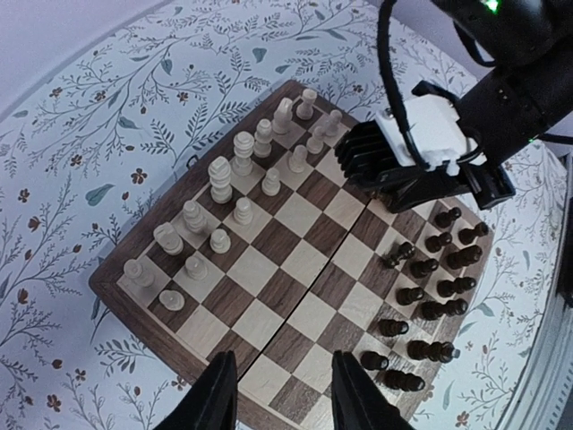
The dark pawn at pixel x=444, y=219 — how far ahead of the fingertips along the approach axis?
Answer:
~17.5 cm
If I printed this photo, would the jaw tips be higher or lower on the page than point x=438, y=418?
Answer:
higher
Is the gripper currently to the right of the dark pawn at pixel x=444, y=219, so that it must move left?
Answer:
no
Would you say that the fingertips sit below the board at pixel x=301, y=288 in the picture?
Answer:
yes
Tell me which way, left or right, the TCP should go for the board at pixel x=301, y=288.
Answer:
right
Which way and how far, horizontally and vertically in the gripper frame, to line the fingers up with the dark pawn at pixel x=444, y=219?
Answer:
15.3 cm to the right, then 3.6 cm down
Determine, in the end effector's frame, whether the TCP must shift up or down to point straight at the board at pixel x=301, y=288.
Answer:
down
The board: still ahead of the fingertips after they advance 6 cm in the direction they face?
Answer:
yes
